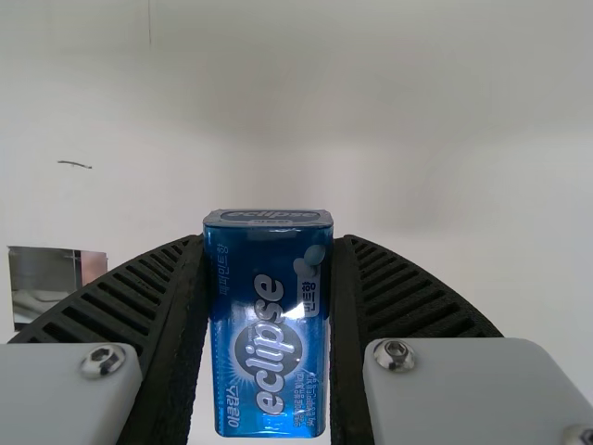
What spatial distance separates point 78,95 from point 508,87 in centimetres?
25.3

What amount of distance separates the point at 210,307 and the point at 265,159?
124 mm

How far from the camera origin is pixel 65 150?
228 mm

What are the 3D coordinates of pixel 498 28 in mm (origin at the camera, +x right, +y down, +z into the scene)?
(110, -106, 197)

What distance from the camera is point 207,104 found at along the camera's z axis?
21.6 centimetres

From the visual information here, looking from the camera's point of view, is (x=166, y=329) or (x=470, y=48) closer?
(x=166, y=329)

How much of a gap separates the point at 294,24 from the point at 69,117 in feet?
0.489

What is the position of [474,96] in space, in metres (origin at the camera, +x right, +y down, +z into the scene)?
(0.099, -0.070, 0.202)

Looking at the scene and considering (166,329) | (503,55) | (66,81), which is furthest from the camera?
(66,81)

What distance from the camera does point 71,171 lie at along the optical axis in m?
0.230

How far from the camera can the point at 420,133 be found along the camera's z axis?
20.7 centimetres

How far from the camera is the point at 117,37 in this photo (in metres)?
0.216

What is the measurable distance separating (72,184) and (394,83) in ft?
0.680

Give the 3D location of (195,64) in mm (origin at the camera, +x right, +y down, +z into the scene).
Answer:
(-60, -93, 214)

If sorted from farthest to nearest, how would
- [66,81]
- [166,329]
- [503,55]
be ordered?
[66,81] → [503,55] → [166,329]

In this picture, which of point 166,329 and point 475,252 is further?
point 475,252

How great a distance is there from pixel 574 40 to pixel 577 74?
0.018m

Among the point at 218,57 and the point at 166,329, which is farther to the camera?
the point at 218,57

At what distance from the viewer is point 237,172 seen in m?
0.220

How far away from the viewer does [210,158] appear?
0.220 meters

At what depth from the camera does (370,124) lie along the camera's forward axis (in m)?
0.209

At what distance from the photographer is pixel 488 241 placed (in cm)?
21.2

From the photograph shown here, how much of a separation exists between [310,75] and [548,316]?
200 millimetres
